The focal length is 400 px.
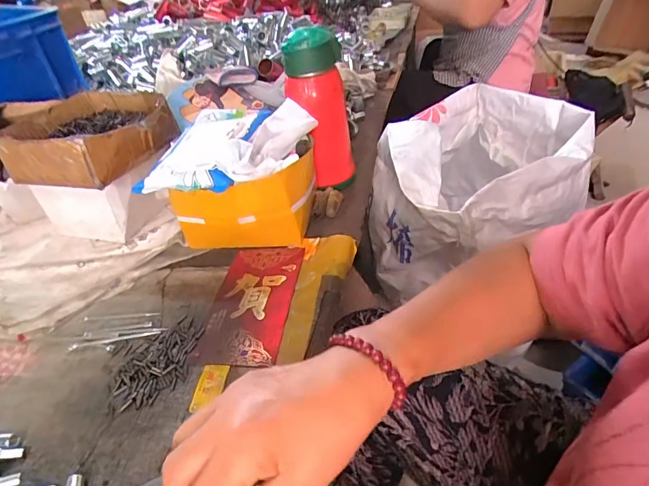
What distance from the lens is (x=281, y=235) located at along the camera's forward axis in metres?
0.487

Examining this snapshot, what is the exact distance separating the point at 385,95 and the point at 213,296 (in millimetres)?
665

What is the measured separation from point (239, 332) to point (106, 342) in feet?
0.455

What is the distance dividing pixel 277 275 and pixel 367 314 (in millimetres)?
130

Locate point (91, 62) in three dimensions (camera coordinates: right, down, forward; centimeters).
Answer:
(-48.5, -37.7, 83.0)

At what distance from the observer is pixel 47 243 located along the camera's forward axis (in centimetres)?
56.0

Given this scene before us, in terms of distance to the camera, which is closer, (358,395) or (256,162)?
(358,395)

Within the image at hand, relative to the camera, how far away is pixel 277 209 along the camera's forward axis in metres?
0.461

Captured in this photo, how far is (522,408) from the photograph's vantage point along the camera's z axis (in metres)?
0.434

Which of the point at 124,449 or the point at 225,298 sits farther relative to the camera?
the point at 225,298

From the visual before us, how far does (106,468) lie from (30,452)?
7.7 centimetres

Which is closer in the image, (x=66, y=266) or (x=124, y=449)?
(x=124, y=449)

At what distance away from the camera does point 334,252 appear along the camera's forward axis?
473 mm

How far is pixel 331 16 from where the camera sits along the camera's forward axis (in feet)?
3.982

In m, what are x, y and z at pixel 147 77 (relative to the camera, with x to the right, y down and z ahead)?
(-0.356, -0.332, 0.801)

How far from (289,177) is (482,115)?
516 mm

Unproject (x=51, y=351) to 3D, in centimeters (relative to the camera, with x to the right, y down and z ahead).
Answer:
(-27.7, 11.0, 40.5)

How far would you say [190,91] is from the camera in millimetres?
631

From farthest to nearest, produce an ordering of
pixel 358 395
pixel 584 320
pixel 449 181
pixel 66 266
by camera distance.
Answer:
1. pixel 449 181
2. pixel 66 266
3. pixel 584 320
4. pixel 358 395

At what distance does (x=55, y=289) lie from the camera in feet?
1.563

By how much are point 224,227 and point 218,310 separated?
0.106 m

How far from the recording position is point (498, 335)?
330 millimetres

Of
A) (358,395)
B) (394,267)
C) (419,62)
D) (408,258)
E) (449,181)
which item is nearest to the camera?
(358,395)
